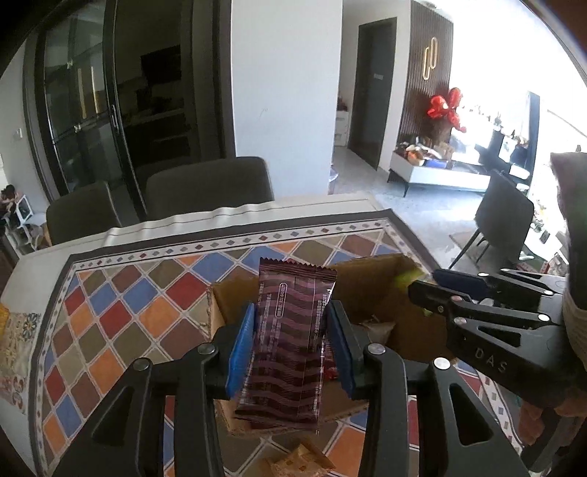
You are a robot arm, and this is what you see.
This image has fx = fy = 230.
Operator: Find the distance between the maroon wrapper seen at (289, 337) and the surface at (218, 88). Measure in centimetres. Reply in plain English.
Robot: distance from the maroon wrapper seen at (289, 337) to the surface at (218, 88) is roughly 126.7 centimetres
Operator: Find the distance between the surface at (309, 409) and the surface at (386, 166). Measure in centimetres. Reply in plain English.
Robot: distance from the surface at (309, 409) to the surface at (386, 166) is roughly 276.0 centimetres
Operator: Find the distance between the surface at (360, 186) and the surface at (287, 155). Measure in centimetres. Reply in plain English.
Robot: distance from the surface at (360, 186) to the surface at (287, 155) is roughly 123.6 centimetres
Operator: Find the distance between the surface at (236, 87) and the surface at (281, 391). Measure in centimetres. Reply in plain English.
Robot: distance from the surface at (236, 87) to the surface at (281, 391) is roughly 124.3 centimetres
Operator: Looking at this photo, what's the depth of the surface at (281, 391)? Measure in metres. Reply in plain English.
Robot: The surface at (281, 391) sits 0.095 metres from the camera.
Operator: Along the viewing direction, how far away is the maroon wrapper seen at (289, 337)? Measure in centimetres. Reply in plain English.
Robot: The maroon wrapper seen at (289, 337) appears at a camera distance of 10.9 centimetres.
